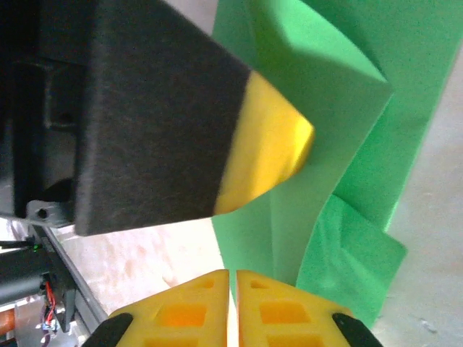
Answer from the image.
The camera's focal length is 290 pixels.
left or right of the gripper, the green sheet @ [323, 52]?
Right
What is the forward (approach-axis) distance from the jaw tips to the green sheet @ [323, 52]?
3.4 cm
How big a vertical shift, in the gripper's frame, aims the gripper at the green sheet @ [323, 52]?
Up by 6.9 cm
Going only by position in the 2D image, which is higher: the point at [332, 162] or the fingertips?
The point at [332, 162]
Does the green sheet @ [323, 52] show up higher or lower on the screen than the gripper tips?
Higher
